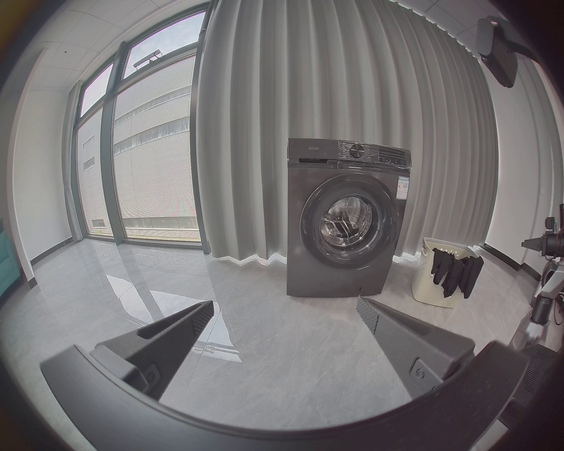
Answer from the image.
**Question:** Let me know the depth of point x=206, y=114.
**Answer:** 87.9 cm

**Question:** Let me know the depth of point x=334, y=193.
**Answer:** 61.8 cm

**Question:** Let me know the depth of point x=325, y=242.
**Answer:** 72.4 cm

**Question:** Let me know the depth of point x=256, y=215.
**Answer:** 113.3 cm

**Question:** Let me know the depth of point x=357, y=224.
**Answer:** 75.2 cm

